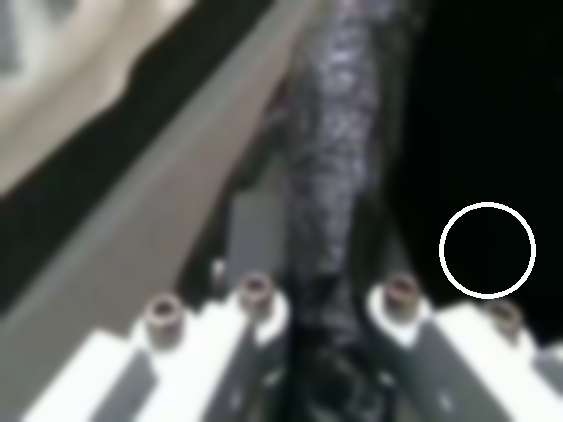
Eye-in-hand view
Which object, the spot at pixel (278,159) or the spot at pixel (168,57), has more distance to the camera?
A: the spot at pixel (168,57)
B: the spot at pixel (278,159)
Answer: A
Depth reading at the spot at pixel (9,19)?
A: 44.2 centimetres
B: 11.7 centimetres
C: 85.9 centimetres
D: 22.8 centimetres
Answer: D
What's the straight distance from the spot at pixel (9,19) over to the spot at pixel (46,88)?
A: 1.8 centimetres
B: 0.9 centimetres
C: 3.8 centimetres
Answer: C
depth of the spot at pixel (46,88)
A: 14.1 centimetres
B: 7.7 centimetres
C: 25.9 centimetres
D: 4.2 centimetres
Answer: C
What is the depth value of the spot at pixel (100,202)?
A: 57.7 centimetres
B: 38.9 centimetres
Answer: B
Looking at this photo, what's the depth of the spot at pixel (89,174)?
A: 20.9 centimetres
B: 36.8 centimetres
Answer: B
